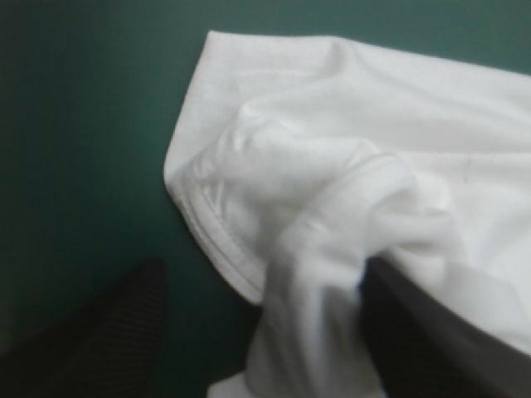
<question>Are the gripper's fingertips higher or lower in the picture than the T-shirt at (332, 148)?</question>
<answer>lower</answer>
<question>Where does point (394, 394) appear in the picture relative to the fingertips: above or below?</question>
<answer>below</answer>
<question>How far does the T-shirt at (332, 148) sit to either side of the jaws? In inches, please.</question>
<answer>right: 0.8 inches</answer>
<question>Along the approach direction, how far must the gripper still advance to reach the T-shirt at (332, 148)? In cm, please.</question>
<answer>2.1 centimeters</answer>
